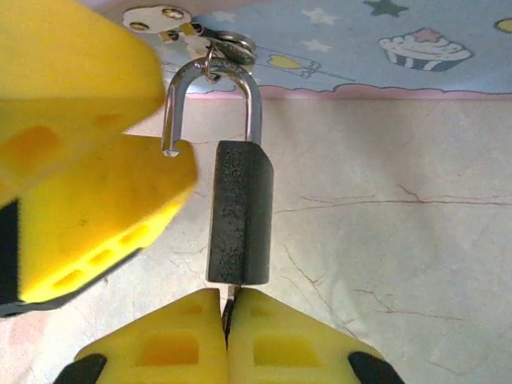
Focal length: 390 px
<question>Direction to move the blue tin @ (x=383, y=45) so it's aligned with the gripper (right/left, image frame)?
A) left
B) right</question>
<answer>A</answer>
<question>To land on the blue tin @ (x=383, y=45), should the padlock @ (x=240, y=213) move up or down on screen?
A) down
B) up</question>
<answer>B</answer>
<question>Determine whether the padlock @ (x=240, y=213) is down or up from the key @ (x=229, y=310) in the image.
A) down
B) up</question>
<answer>B</answer>
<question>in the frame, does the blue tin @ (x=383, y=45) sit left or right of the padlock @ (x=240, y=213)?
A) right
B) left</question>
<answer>A</answer>
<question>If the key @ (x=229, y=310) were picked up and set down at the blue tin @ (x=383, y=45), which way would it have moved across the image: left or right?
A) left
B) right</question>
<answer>B</answer>
